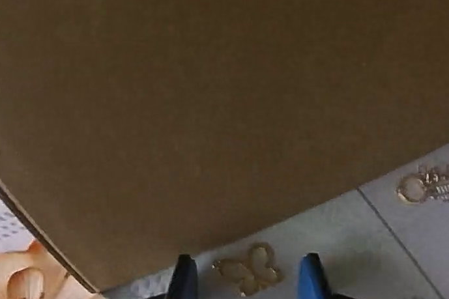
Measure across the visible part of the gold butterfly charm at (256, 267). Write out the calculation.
True span: about 1.7 cm
Endpoints: (228, 280), (274, 260)
Span in pixels = sqrt((274 - 228)^2 + (280 - 260)^2) = 50 px
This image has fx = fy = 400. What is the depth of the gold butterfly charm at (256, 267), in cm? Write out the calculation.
Depth = focal length * true span / span in pixels = 400 * 1.7 / 50 = 13.6 cm
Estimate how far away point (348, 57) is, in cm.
8.4
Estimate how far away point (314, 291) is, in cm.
9.9
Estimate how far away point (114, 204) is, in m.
0.091
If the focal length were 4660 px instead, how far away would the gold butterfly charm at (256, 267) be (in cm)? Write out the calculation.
Depth = focal length * true span / span in pixels = 4660 * 1.7 / 50 = 158.4 cm
